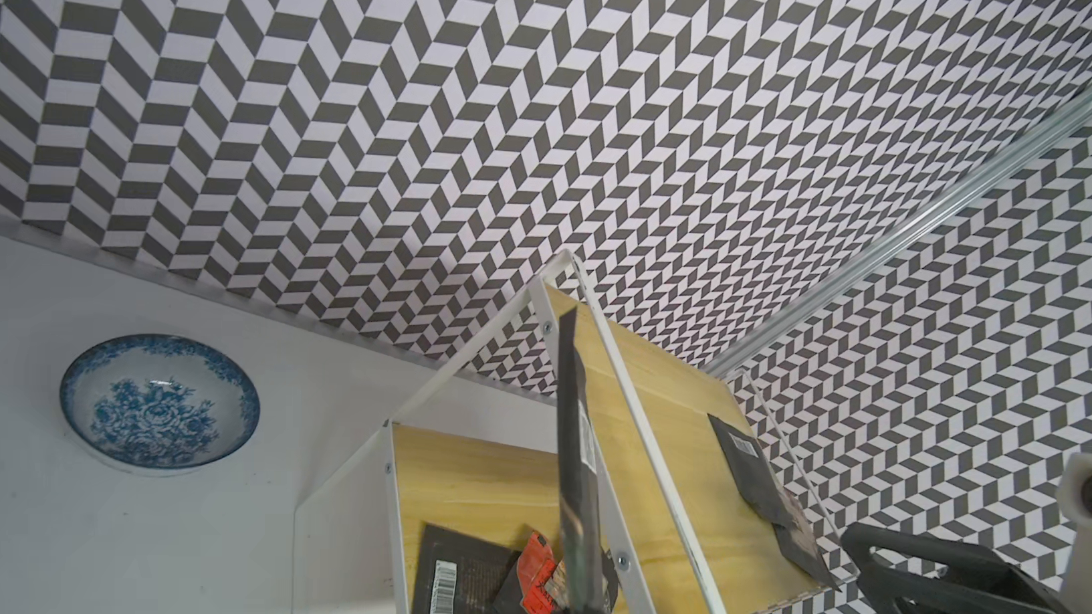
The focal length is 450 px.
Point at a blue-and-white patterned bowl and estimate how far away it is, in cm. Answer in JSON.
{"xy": [158, 399], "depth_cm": 38.2}
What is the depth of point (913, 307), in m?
0.770
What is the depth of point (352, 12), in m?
0.355
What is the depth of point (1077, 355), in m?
0.629
